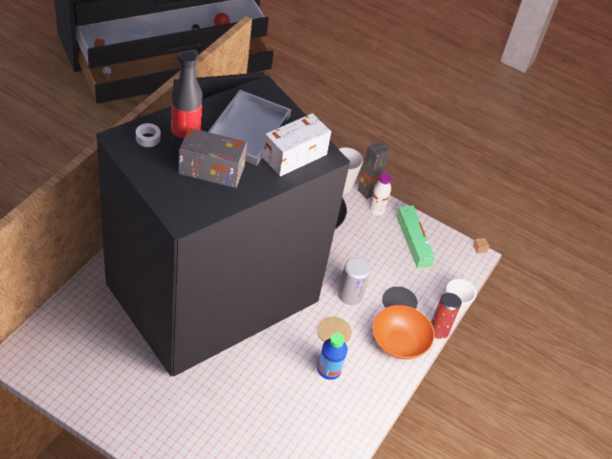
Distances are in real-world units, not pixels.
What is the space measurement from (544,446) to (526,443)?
0.190 feet

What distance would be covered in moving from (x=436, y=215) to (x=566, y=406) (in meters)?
0.863

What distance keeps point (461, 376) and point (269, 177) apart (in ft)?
4.585

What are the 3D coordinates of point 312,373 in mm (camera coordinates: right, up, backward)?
(15, -344, -2265)

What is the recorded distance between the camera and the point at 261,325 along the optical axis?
2304 mm

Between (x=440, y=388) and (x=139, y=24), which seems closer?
(x=440, y=388)

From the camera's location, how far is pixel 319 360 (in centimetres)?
223.9

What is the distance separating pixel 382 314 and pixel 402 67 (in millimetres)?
1963

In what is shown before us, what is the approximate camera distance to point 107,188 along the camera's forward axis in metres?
2.052

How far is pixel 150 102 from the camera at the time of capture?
2.299 metres

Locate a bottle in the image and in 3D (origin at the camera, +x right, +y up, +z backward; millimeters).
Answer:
(185, 100), at (-238, 255, -1877)

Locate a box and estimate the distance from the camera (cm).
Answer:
(372,168), 256.7 cm

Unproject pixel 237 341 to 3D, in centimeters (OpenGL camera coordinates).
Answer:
(-16.5, -27.1, -228.6)

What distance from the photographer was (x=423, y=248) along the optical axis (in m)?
2.510

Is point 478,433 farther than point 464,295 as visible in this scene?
Yes

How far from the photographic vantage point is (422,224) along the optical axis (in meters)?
2.621

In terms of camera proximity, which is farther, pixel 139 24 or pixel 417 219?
pixel 139 24

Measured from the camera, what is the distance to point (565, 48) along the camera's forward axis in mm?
4315

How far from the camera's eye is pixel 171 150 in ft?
6.505
